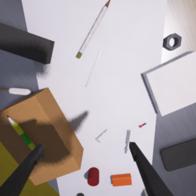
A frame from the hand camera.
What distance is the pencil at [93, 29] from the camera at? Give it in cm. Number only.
26.2

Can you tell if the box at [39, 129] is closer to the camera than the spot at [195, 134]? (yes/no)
yes

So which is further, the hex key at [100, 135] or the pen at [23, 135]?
hex key

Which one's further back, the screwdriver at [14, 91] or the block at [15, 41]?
screwdriver

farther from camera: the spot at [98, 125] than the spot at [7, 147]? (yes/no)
yes

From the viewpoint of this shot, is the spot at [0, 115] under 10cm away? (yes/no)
no

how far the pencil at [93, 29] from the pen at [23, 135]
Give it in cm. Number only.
22.8

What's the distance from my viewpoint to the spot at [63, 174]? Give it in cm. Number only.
28.1

